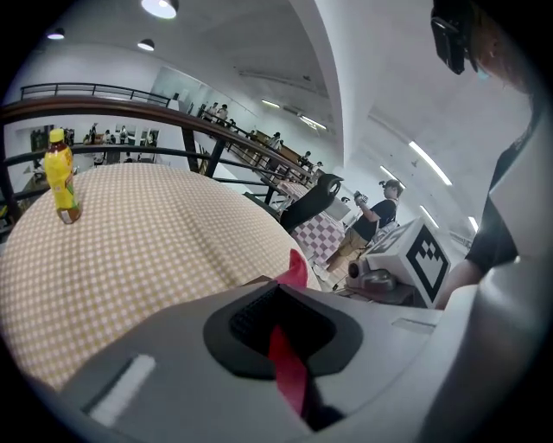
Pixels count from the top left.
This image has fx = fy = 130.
(1) Now find how far the spot at (357,186) is from the spot at (350,118). In cm, please. Answer in JSON.
Solution: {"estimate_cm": 500}
(2) Is the spot at (350,118) further away from the camera than the spot at (371,117)? Answer in JSON.
Solution: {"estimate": false}
(3) The spot at (194,257) and the spot at (309,139): which of them is farther from the lens? Answer in JSON.
Solution: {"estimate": "spot at (309,139)"}
(4) Using depth, how far is the spot at (276,251) from the spot at (194,257) in cm? Answer in JSON.
Solution: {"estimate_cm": 34}
(5) Is the spot at (276,251) out past 25 centimetres from the camera? Answer in JSON.
Solution: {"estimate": true}
(6) Find the depth of the spot at (356,154). In cm, please. Answer in JSON.
Solution: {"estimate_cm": 625}
